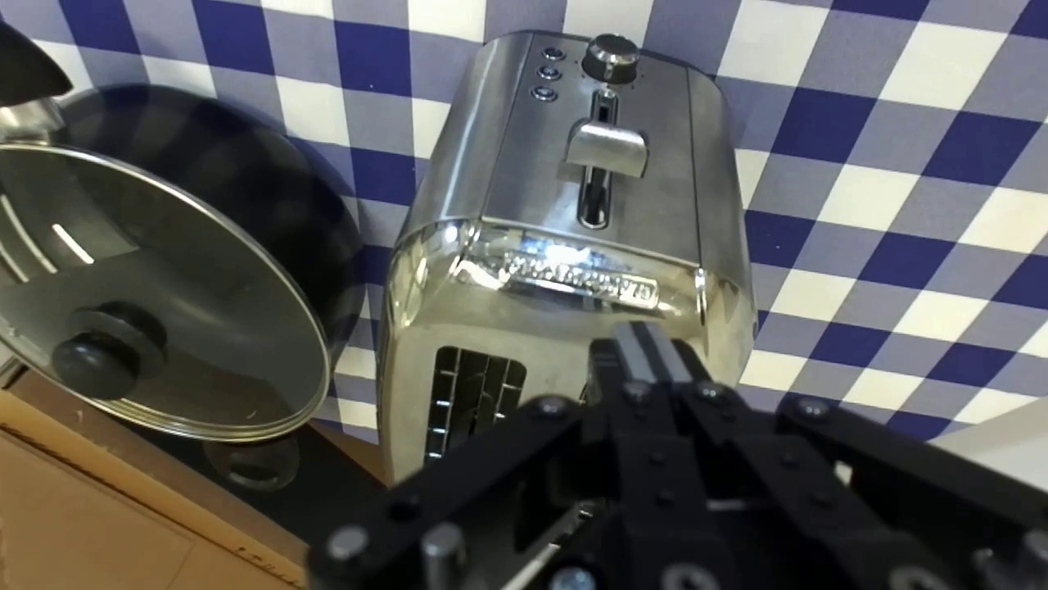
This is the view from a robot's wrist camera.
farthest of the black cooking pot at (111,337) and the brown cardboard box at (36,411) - The brown cardboard box.
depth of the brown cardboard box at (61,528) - 72.6 centimeters.
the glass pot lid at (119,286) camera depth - 42.8 centimeters.
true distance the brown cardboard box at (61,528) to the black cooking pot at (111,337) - 55.5 centimeters.
